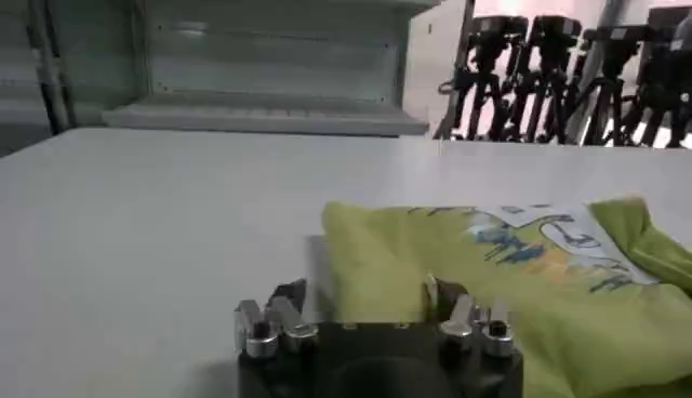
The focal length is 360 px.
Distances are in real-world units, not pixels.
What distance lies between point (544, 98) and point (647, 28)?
1.195 ft

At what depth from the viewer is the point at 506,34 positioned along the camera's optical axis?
1.09 m

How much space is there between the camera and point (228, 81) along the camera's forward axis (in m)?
1.27

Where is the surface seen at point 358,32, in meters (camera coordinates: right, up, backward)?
(0.041, 0.615, -1.284)

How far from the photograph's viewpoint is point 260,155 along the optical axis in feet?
1.57

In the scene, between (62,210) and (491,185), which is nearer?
(62,210)

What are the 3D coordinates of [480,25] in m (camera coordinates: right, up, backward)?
(0.444, 0.592, -1.179)

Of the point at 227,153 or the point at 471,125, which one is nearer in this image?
the point at 227,153

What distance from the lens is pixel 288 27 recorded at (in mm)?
1236

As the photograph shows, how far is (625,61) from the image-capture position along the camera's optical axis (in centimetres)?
129.3

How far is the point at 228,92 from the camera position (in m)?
1.28

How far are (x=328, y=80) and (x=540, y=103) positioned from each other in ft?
2.60

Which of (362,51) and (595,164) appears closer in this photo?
(595,164)

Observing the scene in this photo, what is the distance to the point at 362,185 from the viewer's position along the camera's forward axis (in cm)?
40.3

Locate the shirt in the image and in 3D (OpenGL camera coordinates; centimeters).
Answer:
(509,276), at (9.9, -4.4, -21.6)

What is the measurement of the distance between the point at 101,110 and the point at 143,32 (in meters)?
0.39

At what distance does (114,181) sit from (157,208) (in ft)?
0.30

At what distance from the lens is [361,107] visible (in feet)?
4.13
